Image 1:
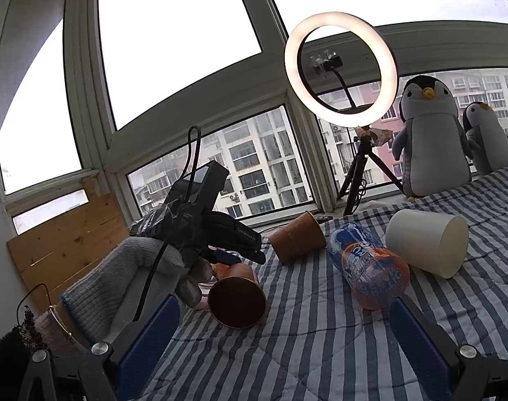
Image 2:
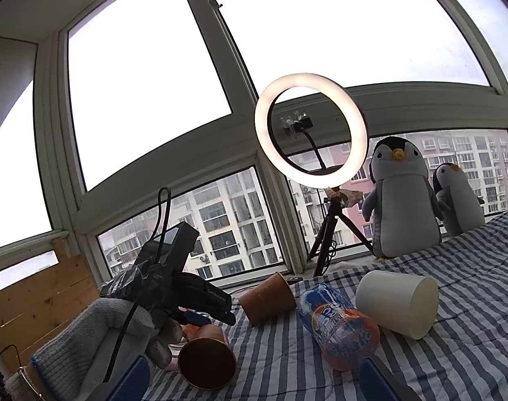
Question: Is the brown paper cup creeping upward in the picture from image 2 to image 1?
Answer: yes

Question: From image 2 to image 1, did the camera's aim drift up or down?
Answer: down

